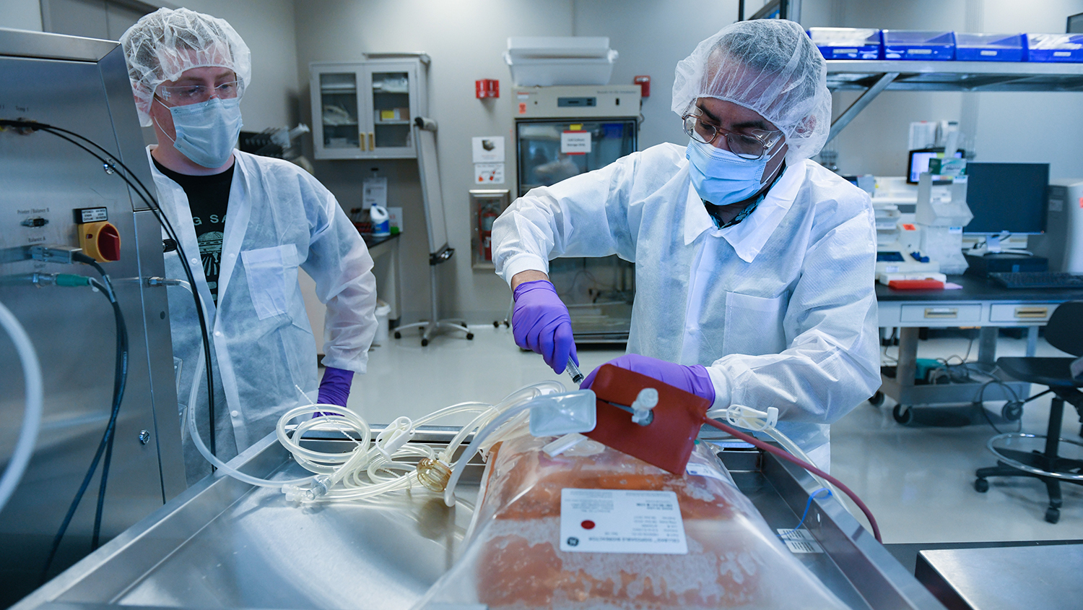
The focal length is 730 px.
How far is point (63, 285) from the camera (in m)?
0.80
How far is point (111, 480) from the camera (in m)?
0.88
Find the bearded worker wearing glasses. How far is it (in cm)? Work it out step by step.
Location: (244, 243)
Endpoints: (179, 9), (286, 408)
Size in the image = sqrt((286 - 179)^2 + (408 - 9)^2) = 413 px
Real size ≈ 82.4 cm
Distance from the camera = focal length * real size / size in the image = 730 * 82.4 / 413 = 145.6 cm
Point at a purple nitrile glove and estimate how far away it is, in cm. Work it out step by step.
Location: (664, 374)
Endpoints: (591, 371), (714, 384)
Size in the image = sqrt((714 - 591)^2 + (384 - 371)^2) = 124 px
Real size ≈ 16.2 cm
Distance from the camera = focal length * real size / size in the image = 730 * 16.2 / 124 = 95.4 cm
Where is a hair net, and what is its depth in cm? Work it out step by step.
Location: (762, 79)
Endpoints: (693, 51), (829, 108)
Size in the image = sqrt((829 - 693)^2 + (108 - 51)^2) = 147 px
Real size ≈ 24.0 cm
Distance from the camera = focal length * real size / size in the image = 730 * 24.0 / 147 = 119.2 cm
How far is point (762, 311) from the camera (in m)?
1.22
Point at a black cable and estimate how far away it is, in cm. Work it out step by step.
Location: (106, 436)
Endpoints: (43, 581), (110, 284)
Size in the image = sqrt((110 - 43)^2 + (581 - 284)^2) = 304 px
Real size ≈ 37.0 cm
Distance from the camera = focal length * real size / size in the image = 730 * 37.0 / 304 = 88.8 cm
